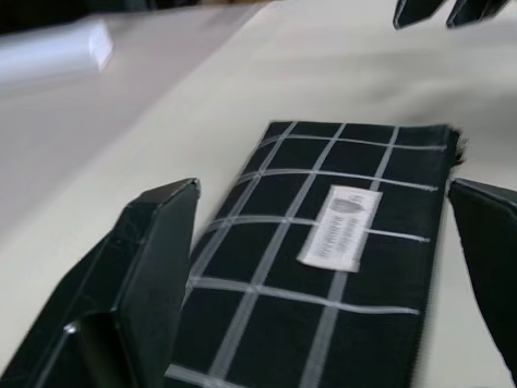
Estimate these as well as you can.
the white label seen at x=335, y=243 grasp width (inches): 1
